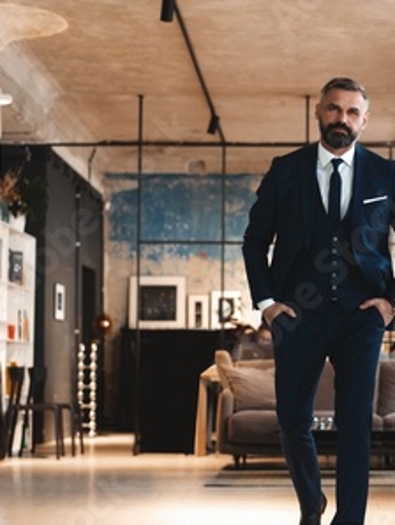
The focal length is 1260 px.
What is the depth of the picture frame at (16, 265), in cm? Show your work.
Edge pixels: (16, 250), (15, 283)
Actual span ~ 33.2 cm
Span in the image = sqrt((16 - 15)**2 + (283 - 250)**2) = 33 px
Depth = focal length * actual span / span in the image = 1260 * 33.2 / 33 = 1267.6 cm
